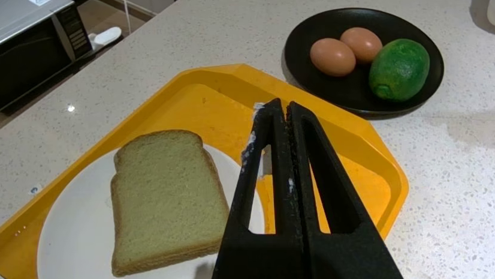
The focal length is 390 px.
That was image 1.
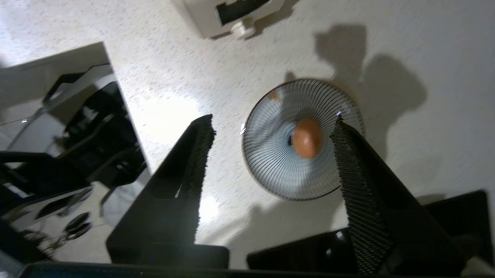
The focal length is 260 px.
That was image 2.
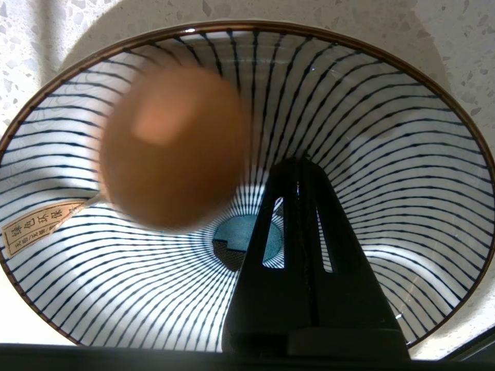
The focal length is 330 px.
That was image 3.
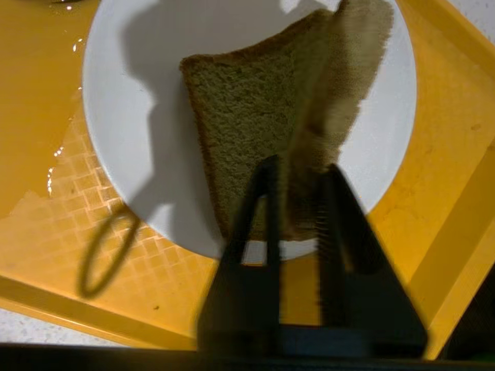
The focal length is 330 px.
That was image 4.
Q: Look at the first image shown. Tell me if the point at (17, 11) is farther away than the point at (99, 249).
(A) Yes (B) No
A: (A) Yes
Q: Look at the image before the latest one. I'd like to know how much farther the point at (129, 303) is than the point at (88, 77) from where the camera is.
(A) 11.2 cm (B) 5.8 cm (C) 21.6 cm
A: (B) 5.8 cm
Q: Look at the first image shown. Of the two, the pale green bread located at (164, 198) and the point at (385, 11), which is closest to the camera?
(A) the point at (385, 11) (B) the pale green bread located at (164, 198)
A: (B) the pale green bread located at (164, 198)
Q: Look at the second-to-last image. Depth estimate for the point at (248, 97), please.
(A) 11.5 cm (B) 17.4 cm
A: (A) 11.5 cm
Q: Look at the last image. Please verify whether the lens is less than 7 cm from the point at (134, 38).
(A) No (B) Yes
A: (A) No
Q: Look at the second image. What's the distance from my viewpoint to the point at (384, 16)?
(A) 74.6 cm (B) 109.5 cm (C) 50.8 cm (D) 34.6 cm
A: (D) 34.6 cm
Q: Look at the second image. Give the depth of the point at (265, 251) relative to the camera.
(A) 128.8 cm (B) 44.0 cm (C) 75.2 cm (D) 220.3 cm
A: (B) 44.0 cm
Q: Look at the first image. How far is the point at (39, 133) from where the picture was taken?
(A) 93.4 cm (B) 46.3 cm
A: (B) 46.3 cm
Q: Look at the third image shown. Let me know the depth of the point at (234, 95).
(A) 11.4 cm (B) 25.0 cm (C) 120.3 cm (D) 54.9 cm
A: (A) 11.4 cm
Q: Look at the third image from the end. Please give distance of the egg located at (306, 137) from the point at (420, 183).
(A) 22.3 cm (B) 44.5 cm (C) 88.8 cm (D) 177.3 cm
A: (A) 22.3 cm
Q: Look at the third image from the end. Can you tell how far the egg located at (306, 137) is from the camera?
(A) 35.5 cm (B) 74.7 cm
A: (A) 35.5 cm
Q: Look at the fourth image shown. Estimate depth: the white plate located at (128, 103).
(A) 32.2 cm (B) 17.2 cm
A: (B) 17.2 cm
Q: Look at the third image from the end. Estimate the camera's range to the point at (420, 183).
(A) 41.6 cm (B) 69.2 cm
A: (A) 41.6 cm
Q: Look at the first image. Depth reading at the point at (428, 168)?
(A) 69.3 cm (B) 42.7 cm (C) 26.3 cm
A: (B) 42.7 cm
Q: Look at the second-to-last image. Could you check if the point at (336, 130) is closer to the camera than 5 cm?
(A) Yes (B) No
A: (B) No
